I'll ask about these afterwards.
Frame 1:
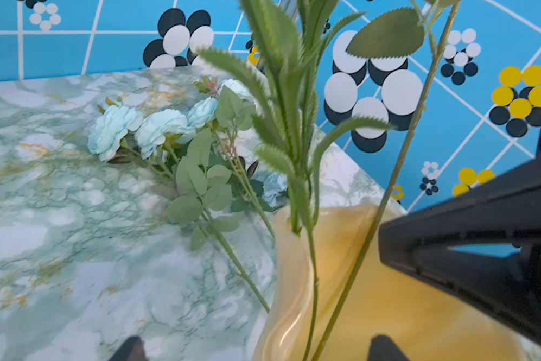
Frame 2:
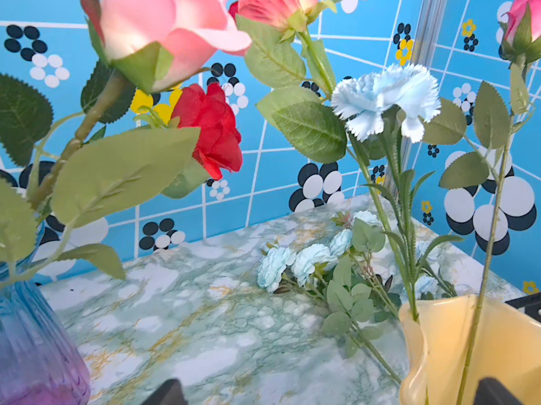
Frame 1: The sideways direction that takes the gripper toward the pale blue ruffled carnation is left.
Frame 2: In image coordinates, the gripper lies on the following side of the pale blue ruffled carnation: left.
